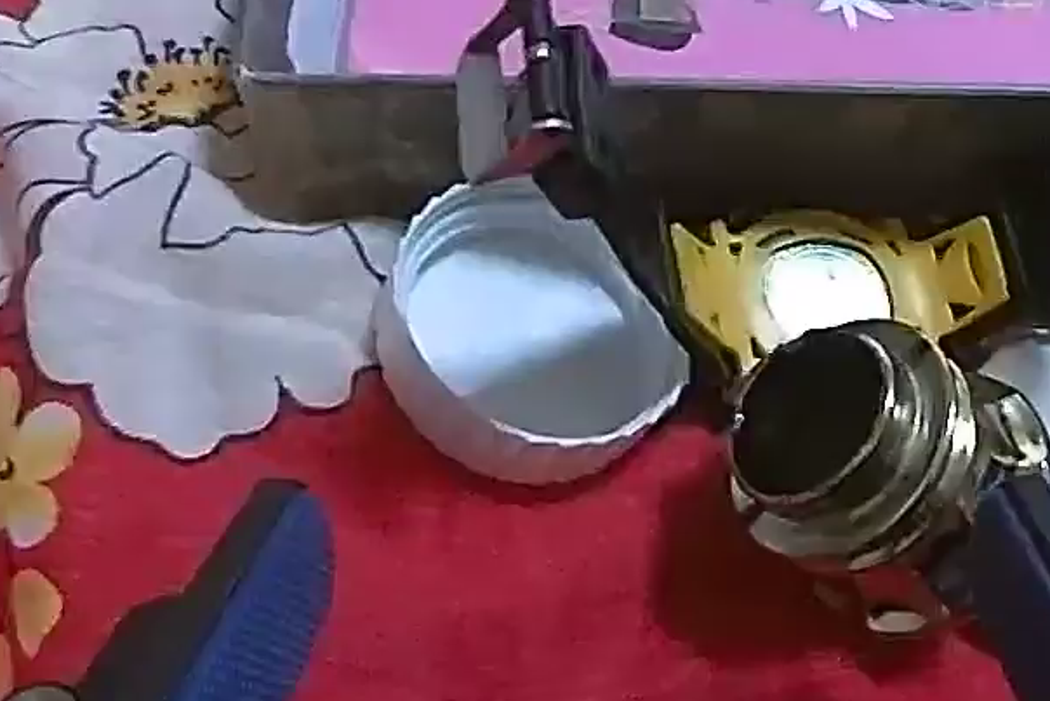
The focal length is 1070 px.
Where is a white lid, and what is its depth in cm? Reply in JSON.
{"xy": [520, 348], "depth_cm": 17.4}
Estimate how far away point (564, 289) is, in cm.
18.3
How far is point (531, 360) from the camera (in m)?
0.172
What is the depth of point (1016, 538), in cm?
9.9
